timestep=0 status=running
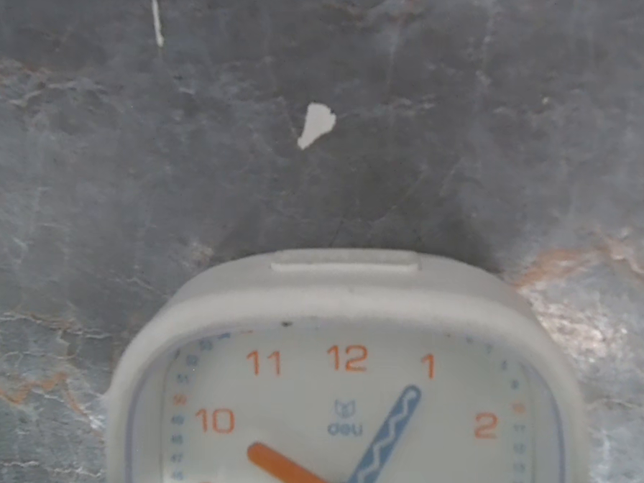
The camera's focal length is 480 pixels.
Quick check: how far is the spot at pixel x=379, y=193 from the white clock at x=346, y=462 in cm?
about 5.4 cm
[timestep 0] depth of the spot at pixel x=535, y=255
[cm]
about 11.2 cm
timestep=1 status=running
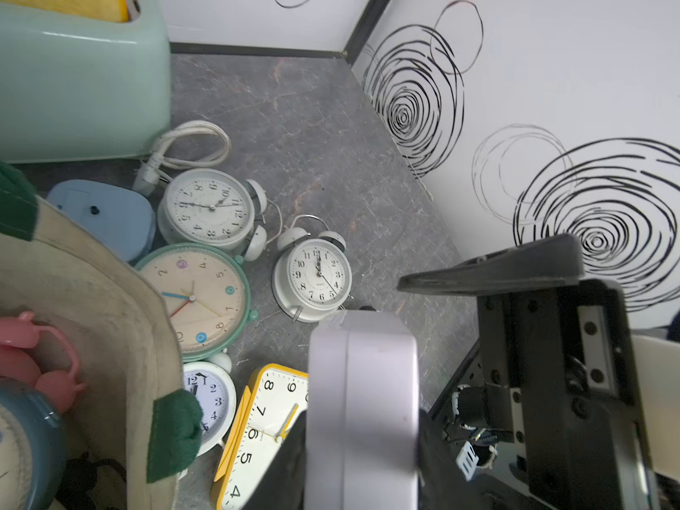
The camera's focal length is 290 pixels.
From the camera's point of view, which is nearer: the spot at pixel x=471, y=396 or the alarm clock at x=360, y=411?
the alarm clock at x=360, y=411
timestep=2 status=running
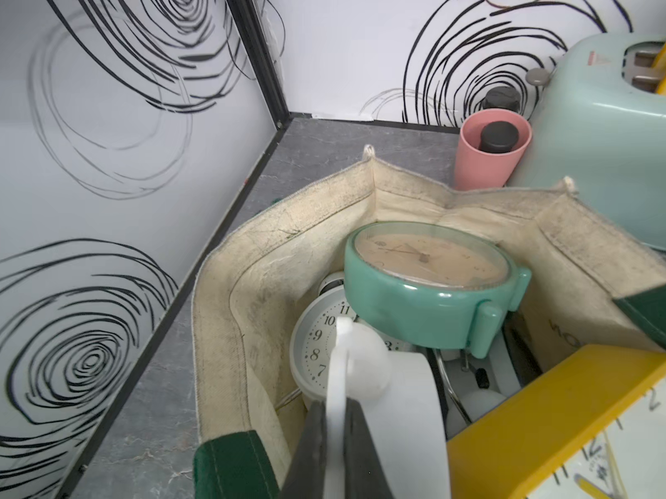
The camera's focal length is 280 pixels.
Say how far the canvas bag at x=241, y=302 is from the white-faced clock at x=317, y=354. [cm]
about 7.9 cm
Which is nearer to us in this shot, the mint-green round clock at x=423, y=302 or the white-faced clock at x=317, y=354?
the mint-green round clock
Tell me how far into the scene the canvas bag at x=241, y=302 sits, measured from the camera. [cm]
about 20.1 cm
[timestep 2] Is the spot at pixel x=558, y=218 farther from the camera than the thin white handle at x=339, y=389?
yep
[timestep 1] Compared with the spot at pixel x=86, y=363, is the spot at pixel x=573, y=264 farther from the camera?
nope
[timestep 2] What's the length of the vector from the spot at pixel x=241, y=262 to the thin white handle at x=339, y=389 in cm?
about 13.3 cm
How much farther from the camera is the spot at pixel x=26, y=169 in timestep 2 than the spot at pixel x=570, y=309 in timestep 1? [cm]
16.0 cm
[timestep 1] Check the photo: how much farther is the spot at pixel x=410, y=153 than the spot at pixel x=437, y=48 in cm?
about 13.9 cm
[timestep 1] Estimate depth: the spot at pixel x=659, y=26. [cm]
about 38.0 cm
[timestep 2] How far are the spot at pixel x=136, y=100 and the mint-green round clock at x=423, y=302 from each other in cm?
about 43.4 cm
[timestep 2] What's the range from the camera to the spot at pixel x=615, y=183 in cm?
about 29.2 cm
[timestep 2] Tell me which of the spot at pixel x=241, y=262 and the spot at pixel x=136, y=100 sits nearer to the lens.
the spot at pixel x=241, y=262
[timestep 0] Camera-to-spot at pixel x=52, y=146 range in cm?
about 11.5 cm
